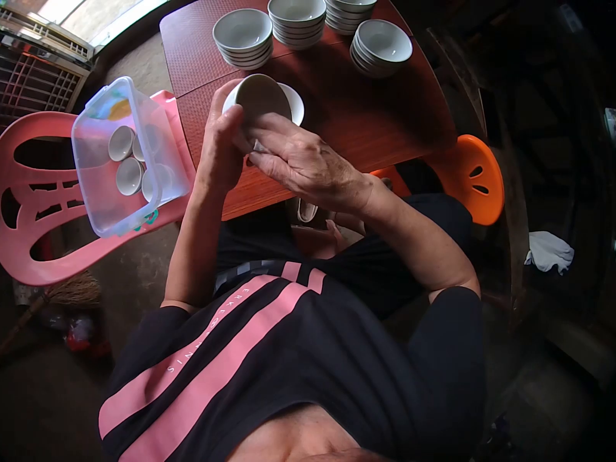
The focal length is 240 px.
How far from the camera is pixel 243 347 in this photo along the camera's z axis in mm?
212

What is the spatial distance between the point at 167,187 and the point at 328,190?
0.425 metres

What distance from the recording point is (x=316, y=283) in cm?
37.9

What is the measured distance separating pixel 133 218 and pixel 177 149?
222 mm

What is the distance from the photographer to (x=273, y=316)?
26.2cm

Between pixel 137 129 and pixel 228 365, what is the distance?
435 mm

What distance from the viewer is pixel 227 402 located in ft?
0.493

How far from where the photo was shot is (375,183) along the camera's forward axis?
0.249 m

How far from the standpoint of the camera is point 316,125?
42.0cm

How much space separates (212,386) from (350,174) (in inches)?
9.52

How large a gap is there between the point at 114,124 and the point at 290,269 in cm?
62.2

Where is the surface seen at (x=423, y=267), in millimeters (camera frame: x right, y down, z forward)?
(150, 47, 278)

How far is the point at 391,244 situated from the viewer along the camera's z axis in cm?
27.6

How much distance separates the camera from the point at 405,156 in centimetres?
45.8

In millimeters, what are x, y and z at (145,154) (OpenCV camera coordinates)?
(-299, -144, 349)

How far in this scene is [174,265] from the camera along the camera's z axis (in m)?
0.302

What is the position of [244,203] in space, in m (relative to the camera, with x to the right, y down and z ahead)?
(-0.123, -0.053, 0.448)
